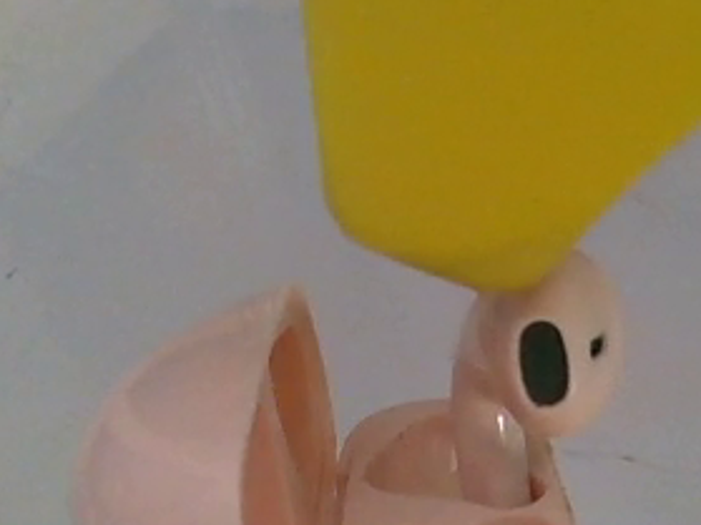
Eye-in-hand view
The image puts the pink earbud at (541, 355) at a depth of 7.2 centimeters.
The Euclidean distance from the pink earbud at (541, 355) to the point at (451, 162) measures 1.9 centimeters.
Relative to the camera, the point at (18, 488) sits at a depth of 34.5 centimeters.
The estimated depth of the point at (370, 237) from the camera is 6.8 centimeters.
